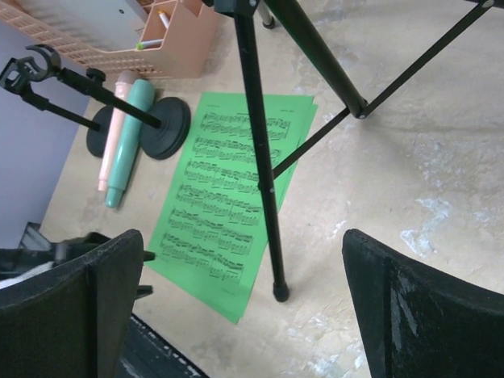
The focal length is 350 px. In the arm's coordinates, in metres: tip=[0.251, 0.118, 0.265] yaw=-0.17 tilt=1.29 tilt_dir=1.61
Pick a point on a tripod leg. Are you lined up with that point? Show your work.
Tripod leg: pixel (243, 20)
Where the gripper would land if it went straight down: (397, 282)
Error right in the image ≈ -0.017 m
Error up in the image ≈ 0.147 m
Image right, in the arm's axes = (cos(yaw), sin(yaw)) = (cos(-0.17), sin(-0.17)) = (0.986, -0.169)
Image up, in the arm's axes = (-sin(yaw), cos(yaw)) = (0.169, 0.986)
Move = error right × image right + error up × image up = -0.017 × (0.986, -0.169) + 0.147 × (0.169, 0.986) = (0.008, 0.148) m
Goal = tip + move = (0.251, 0.118) + (0.008, 0.148) = (0.259, 0.266) m
Distance to move = √(0.008² + 0.148²) = 0.148 m
Lined up (within 0.02 m)? 0.148 ≥ 0.02, so no
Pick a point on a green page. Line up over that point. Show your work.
Green page: pixel (208, 242)
Where the gripper would land if it went straight down: (397, 282)
Error right in the image ≈ -0.245 m
Error up in the image ≈ 0.069 m
Image right, in the arm's axes = (cos(yaw), sin(yaw)) = (cos(-0.17), sin(-0.17)) = (0.986, -0.169)
Image up, in the arm's axes = (-sin(yaw), cos(yaw)) = (0.169, 0.986)
Move = error right × image right + error up × image up = -0.245 × (0.986, -0.169) + 0.069 × (0.169, 0.986) = (-0.230, 0.109) m
Goal = tip + move = (0.251, 0.118) + (-0.230, 0.109) = (0.021, 0.227) m
Distance to move = √((-0.230)² + 0.109²) = 0.255 m
Lined up already (within 0.02 m)? 0.255 ≥ 0.02, so no
